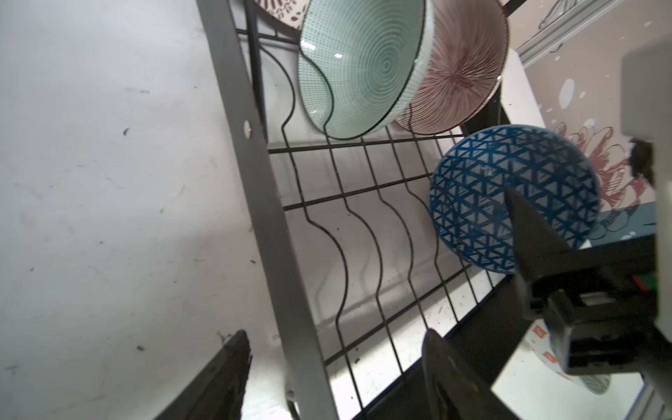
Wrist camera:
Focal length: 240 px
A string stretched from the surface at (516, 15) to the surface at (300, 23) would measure 25.5 inches.
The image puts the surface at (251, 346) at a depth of 5.6 inches.
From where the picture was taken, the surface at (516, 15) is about 21.9 inches away.
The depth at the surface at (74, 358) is 4.2 inches.
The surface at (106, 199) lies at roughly 5.0 inches from the camera.
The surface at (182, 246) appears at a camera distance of 5.4 inches.
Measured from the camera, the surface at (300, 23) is 7.5 inches away.
